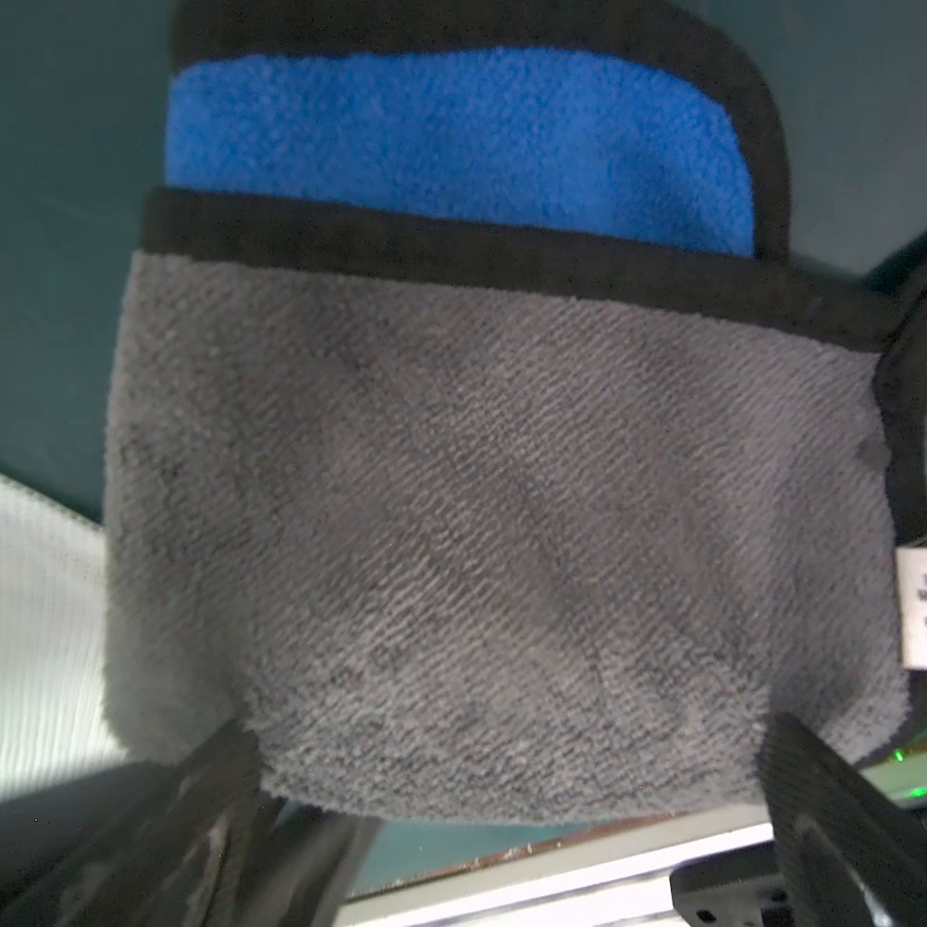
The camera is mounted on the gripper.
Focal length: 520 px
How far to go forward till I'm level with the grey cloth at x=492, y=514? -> 20 mm
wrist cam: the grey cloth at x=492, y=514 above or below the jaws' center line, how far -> 36 mm up
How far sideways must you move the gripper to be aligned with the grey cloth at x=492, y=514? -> 5 mm to the left
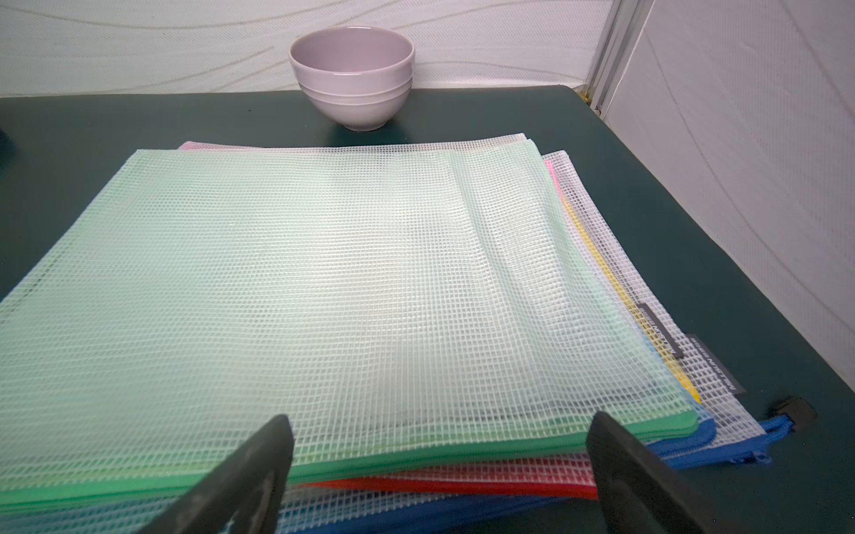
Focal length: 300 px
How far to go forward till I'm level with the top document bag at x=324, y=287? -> 108 mm
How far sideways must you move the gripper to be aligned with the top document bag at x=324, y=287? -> 74 mm to the left
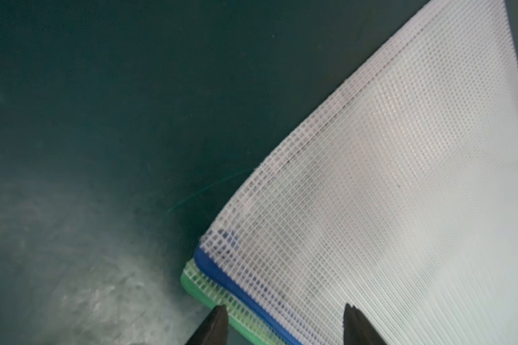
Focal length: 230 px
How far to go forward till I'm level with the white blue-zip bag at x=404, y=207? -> 60 mm
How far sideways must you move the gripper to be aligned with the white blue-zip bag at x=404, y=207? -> 71 mm to the right
